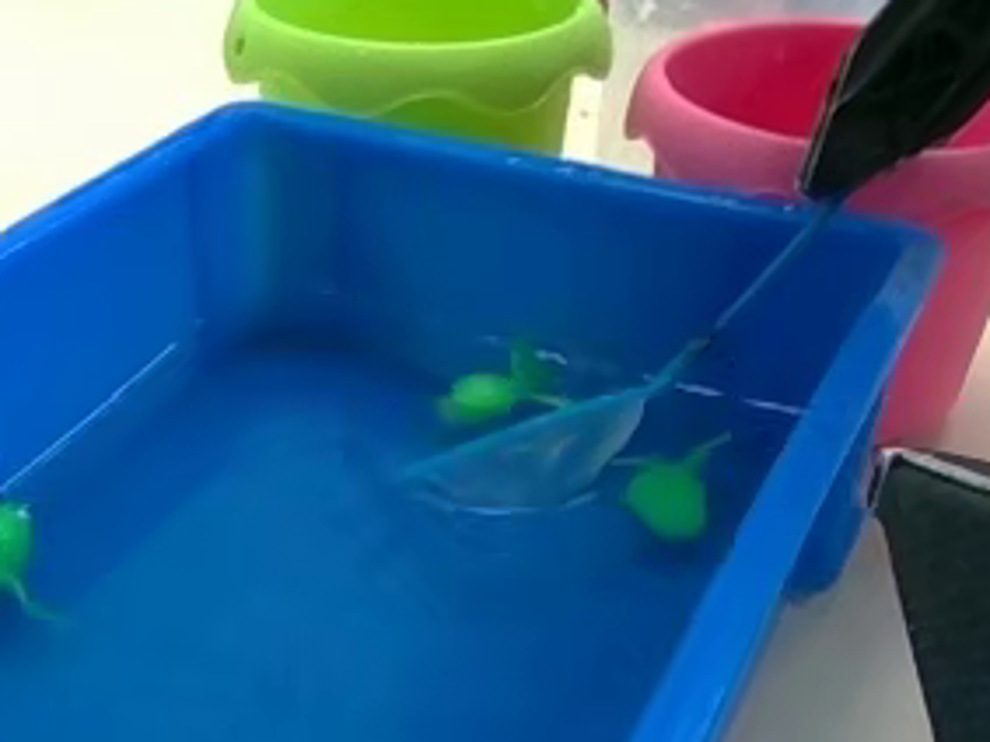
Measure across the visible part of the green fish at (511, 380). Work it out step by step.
Physical size ~ 3.4 cm
Edges: (437, 408), (552, 365)
Size in pixels = sqrt((552 - 437)**2 + (408 - 365)**2) = 123 px
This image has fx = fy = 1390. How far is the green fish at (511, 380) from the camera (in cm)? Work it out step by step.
Distance from the camera = focal length * physical size / size in pixels = 1390 * 3.4 / 123 = 38.4 cm
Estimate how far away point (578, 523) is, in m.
0.34
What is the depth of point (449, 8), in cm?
47.4
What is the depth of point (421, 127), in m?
0.38
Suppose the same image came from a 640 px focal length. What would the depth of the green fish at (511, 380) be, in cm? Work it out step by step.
Distance from the camera = focal length * physical size / size in pixels = 640 * 3.4 / 123 = 17.7 cm
